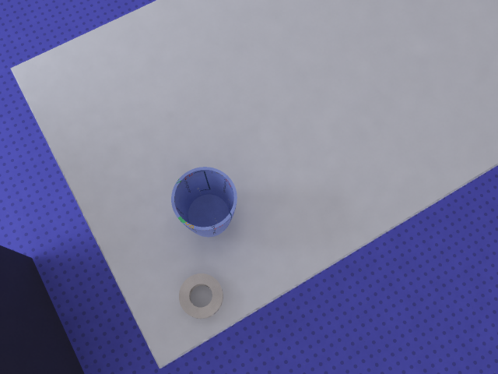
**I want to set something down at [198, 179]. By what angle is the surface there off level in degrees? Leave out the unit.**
84

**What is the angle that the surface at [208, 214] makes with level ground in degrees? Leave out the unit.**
0

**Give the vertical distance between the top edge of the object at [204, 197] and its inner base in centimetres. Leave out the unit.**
8.5

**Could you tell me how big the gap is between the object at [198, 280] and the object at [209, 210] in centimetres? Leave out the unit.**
5.3

